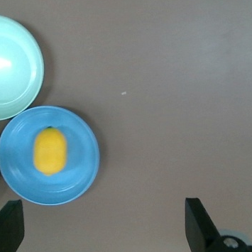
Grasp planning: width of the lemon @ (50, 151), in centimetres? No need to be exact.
6 cm.
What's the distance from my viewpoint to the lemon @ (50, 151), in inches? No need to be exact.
19 in.
